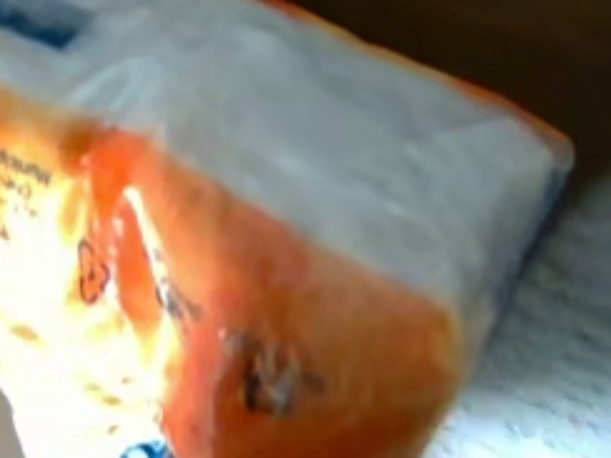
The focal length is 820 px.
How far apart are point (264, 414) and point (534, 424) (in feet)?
0.16

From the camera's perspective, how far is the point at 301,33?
6.3 cm

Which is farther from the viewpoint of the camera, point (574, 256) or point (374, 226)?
point (574, 256)

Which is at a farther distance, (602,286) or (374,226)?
(602,286)

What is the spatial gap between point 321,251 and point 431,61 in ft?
0.09

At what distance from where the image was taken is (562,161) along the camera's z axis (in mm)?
63

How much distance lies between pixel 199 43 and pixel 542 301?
4.2cm

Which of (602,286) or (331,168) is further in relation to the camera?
(602,286)

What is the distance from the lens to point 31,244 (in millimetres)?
62

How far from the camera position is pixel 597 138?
2.63 inches

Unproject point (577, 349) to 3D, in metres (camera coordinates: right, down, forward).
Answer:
(0.027, 0.012, 0.083)

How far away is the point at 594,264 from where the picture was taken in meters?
0.07

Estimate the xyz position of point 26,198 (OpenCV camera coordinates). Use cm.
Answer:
(-2.1, -0.2, 5.9)

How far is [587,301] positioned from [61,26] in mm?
53

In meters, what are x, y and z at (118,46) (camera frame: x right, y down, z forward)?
(-0.014, -0.014, 0.060)

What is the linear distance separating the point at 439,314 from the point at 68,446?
61 millimetres

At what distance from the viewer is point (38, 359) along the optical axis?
3.07 inches

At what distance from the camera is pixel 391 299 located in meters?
0.05

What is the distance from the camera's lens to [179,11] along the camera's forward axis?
63 mm

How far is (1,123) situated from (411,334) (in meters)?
0.03

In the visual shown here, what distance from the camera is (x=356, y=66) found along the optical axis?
0.203 ft
